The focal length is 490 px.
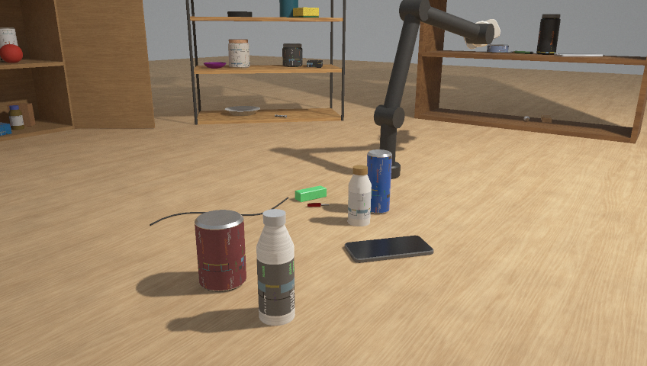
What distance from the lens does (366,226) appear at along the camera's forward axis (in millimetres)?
1013

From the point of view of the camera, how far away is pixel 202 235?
73.1 cm

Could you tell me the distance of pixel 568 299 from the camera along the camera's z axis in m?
0.744

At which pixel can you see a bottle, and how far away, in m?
[275, 271], 0.649 m

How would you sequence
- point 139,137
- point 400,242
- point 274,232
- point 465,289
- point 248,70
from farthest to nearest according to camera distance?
point 248,70, point 139,137, point 400,242, point 465,289, point 274,232

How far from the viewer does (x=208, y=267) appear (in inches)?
29.29

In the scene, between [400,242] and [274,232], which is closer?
[274,232]

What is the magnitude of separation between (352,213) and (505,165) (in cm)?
67.5

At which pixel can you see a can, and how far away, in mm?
(220,250), 734 mm

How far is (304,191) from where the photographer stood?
3.790ft

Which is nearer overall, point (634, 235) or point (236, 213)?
point (236, 213)

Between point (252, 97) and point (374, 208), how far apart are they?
6.184ft

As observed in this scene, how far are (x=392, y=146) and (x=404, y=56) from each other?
23.6cm

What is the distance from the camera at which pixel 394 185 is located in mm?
1271

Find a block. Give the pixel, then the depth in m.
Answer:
(310, 194), 1.155 m

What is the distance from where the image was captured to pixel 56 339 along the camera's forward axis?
2.106ft

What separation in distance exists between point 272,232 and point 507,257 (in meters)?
0.463

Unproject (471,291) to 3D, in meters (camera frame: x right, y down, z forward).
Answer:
(0.228, 0.168, 0.764)

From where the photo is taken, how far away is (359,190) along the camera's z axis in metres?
0.987

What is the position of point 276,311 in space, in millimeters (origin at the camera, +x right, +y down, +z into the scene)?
(-63, 174, 668)
